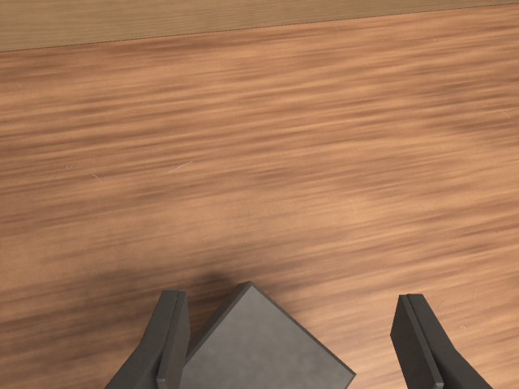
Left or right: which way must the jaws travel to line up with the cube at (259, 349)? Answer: left
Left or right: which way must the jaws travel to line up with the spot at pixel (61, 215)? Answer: left
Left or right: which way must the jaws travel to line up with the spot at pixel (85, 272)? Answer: left
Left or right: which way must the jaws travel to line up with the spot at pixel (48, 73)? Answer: left
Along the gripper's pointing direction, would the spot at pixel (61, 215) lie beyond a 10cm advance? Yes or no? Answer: no
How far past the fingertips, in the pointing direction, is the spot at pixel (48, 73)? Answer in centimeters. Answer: 11.0cm
